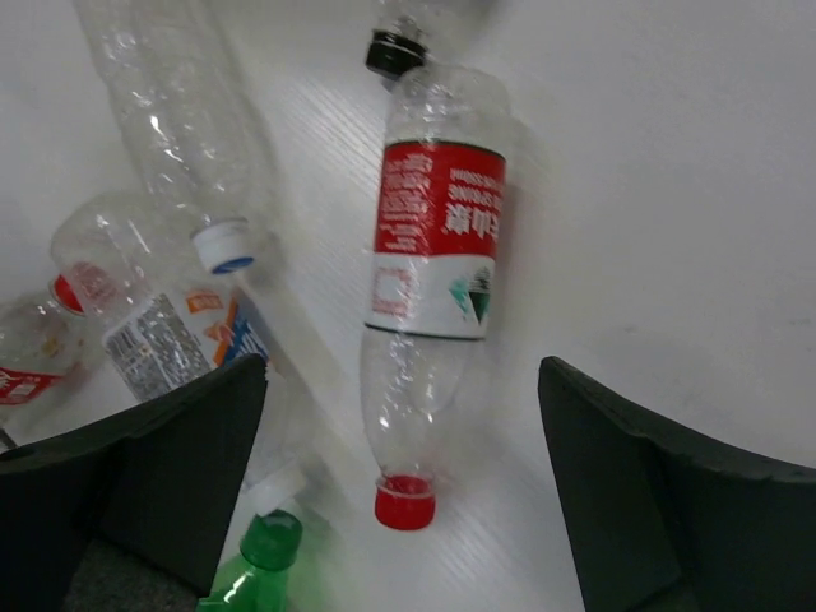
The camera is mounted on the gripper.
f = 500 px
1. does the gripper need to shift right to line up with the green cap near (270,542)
No.
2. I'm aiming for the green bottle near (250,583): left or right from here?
Left.
